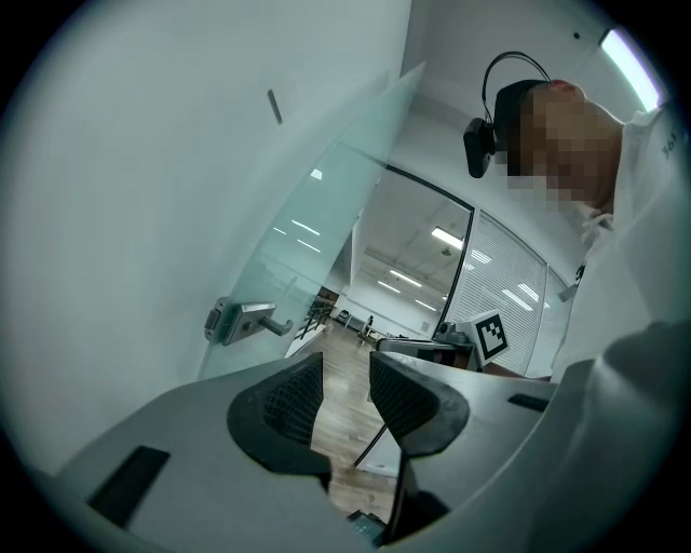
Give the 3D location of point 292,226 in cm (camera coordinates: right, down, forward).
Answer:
(-10.4, -9.8, 31.2)

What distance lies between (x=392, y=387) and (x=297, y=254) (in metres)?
0.40

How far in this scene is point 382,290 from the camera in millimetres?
4219

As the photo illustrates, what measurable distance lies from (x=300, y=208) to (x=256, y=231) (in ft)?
0.71

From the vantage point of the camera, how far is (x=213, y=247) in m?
0.32

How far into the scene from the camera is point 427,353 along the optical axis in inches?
7.40

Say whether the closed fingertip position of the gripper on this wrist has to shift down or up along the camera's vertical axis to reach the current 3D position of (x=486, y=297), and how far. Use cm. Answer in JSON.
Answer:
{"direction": "down", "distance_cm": 12.6}

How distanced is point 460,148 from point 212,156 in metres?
2.01

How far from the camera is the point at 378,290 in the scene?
4.23 m

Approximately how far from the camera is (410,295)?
4.15 meters

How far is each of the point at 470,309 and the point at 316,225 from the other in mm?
1240

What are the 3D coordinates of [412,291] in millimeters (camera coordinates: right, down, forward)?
(1850, 430, 4153)

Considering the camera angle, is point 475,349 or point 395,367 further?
point 475,349

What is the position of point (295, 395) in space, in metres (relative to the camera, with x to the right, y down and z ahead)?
(-0.024, 0.060, 0.069)

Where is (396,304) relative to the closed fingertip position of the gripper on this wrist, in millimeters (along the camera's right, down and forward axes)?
(1396, 717, 4058)

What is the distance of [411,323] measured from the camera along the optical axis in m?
4.07

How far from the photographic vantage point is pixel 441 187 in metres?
1.15

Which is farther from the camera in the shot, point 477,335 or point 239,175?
point 239,175

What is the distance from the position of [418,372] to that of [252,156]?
0.46 metres

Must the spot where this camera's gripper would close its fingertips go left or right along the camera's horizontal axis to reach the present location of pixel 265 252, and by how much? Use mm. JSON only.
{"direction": "left", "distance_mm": 141}

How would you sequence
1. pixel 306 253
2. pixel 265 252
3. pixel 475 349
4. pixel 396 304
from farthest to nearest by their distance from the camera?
pixel 396 304 > pixel 306 253 > pixel 265 252 > pixel 475 349

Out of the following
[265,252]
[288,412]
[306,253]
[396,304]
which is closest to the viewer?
[288,412]

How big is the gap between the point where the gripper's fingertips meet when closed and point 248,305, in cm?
23.8

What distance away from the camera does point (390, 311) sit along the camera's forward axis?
4.16m

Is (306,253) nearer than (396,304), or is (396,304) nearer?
(306,253)

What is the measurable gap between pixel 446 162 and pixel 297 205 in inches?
63.63

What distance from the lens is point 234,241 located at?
0.38 meters
